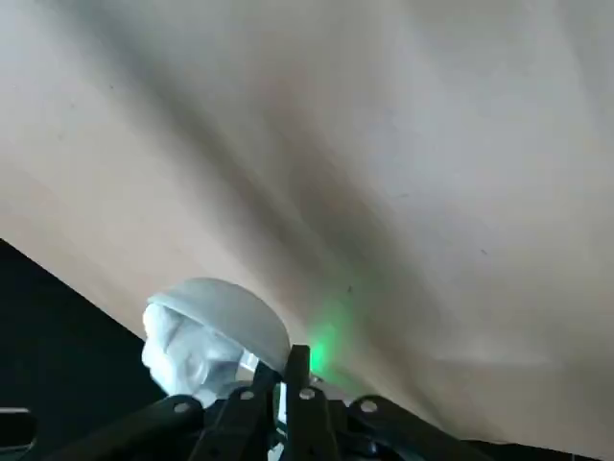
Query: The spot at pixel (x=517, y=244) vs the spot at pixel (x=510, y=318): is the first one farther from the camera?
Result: No.
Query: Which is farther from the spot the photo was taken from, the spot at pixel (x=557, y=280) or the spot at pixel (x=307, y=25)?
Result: The spot at pixel (x=557, y=280).
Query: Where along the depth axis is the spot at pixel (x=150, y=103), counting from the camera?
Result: 412 mm.
